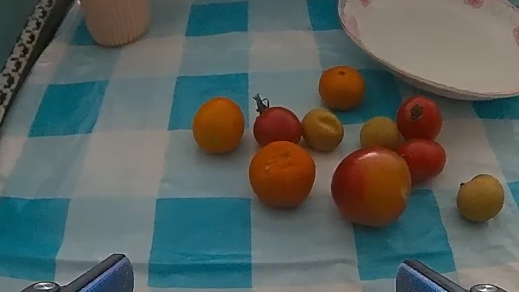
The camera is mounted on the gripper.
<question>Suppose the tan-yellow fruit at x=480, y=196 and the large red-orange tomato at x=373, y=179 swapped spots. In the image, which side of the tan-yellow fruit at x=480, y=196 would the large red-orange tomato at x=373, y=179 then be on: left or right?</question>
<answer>right</answer>
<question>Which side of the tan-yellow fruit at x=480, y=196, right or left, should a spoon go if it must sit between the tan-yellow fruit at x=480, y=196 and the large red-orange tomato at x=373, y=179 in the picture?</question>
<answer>left</answer>
